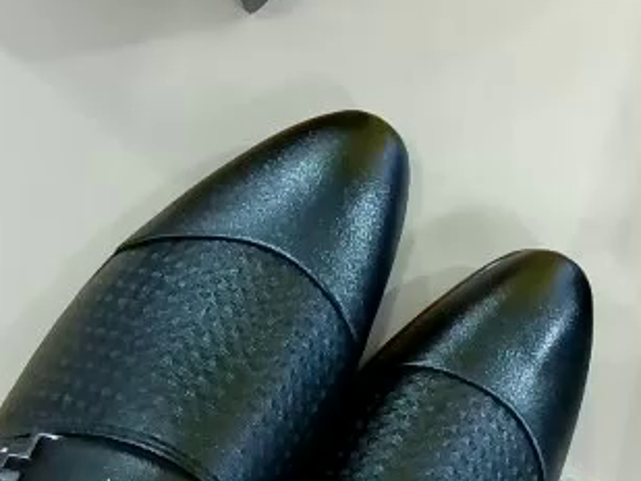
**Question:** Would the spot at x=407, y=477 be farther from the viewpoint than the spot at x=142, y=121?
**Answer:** no

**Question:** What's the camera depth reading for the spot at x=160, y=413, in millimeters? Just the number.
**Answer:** 183

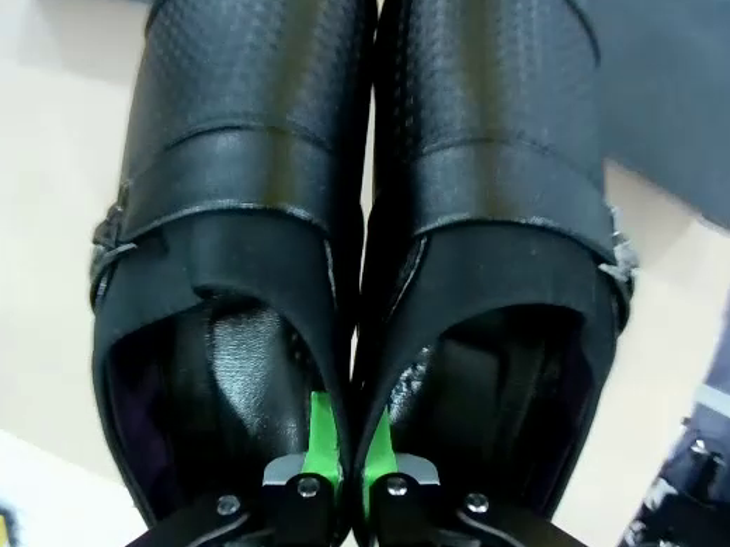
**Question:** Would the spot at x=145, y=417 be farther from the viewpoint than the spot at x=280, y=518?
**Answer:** yes

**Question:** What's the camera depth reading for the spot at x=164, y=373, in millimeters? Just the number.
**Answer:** 126

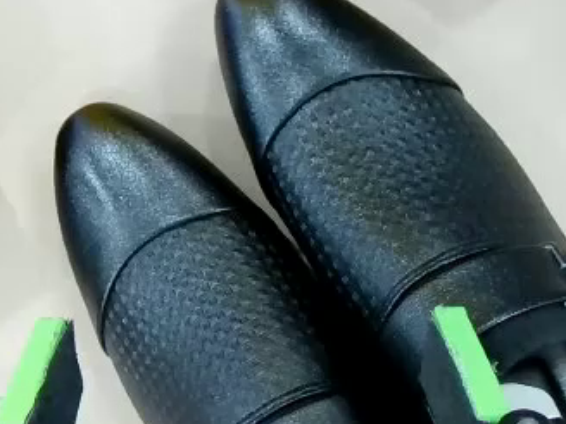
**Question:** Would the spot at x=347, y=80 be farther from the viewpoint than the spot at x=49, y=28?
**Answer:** no

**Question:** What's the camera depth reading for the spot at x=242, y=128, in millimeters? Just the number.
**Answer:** 227

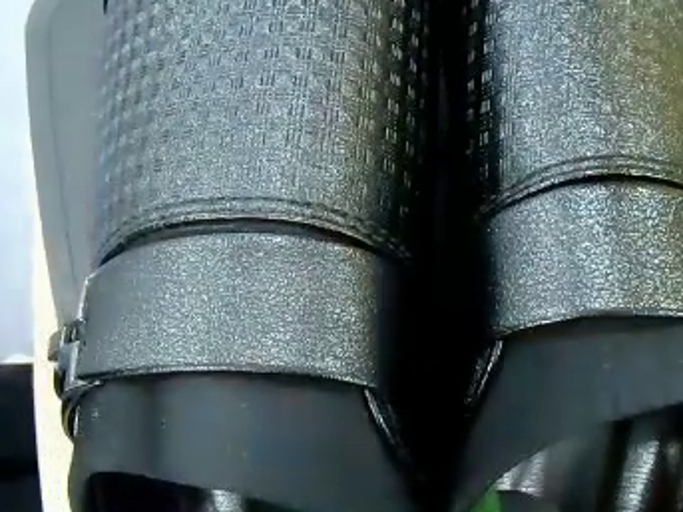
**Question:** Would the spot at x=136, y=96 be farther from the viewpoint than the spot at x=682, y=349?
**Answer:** yes

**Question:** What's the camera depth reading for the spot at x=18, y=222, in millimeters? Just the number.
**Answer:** 1328

